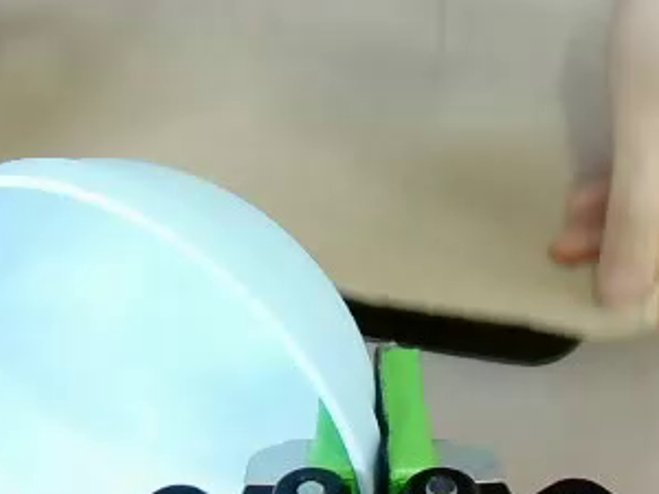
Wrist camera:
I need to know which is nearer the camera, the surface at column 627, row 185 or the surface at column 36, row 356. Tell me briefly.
The nearer one is the surface at column 36, row 356.
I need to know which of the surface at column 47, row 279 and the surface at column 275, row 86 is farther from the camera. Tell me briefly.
My answer is the surface at column 275, row 86.
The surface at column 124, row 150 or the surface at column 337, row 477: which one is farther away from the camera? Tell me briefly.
Looks like the surface at column 124, row 150.
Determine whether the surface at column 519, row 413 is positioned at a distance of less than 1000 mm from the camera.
Yes
